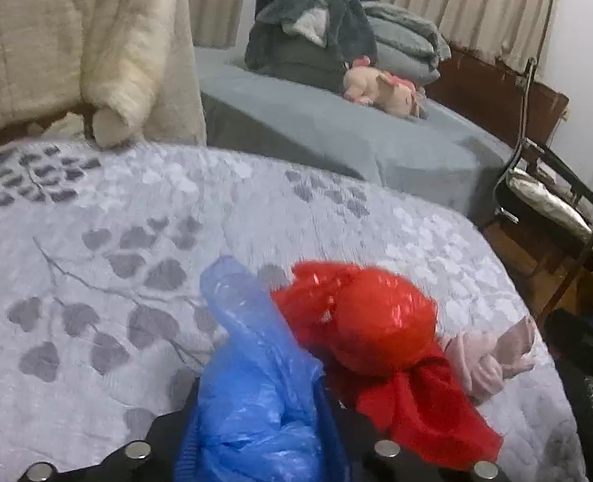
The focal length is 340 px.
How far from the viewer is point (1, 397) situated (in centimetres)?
9.7

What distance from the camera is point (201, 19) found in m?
2.044

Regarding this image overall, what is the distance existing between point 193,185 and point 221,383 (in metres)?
0.213

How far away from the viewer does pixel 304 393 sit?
0.104 metres

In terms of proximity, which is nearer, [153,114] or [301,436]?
[301,436]

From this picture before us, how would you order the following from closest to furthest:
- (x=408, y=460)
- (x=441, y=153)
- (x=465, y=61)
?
(x=408, y=460) < (x=441, y=153) < (x=465, y=61)

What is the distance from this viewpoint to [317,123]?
70.1 cm

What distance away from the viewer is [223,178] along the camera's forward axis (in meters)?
0.299

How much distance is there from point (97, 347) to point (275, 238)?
14.6 centimetres

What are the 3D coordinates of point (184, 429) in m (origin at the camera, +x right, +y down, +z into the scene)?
(-0.030, 0.051, 0.078)

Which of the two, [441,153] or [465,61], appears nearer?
[441,153]

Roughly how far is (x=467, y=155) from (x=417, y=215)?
0.919 m

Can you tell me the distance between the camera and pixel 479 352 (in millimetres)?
168

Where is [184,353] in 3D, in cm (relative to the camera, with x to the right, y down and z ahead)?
(-5.5, 5.4, 15.2)

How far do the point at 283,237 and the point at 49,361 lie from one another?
17.7 centimetres

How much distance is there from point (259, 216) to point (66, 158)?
0.696ft

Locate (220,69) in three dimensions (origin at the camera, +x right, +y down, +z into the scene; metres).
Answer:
(-0.265, -0.662, 1.143)

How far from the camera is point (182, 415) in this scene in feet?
0.279

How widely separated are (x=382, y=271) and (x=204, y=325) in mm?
95

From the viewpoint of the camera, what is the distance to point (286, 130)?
2.290 feet

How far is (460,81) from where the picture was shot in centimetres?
209.0

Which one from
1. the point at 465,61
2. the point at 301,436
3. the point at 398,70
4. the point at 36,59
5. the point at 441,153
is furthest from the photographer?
the point at 465,61

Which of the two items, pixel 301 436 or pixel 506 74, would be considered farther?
pixel 506 74
